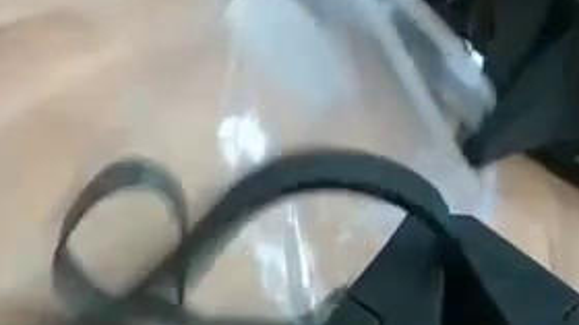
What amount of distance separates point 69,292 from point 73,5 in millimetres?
191

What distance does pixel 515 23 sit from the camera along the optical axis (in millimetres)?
205

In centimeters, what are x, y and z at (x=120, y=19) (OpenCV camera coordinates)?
(-8.9, -7.7, 37.2)

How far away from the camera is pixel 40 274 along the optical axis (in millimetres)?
219

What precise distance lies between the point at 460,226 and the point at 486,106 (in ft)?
0.340

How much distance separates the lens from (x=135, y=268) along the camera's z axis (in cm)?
24.0

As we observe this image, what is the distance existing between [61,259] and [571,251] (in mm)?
322

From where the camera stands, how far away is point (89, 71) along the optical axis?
1.045ft

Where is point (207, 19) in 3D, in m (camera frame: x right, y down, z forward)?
(-0.050, -0.090, 0.429)

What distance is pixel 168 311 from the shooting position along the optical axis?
231 mm

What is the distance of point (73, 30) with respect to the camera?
34.1cm

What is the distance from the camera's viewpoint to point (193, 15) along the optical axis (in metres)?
0.423

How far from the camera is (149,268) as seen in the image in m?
0.243

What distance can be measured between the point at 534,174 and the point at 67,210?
1.187ft

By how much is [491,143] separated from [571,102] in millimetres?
34

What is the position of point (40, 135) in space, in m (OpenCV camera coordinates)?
(-0.093, -0.011, 0.269)

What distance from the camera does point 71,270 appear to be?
0.741 feet

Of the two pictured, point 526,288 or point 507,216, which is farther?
point 507,216
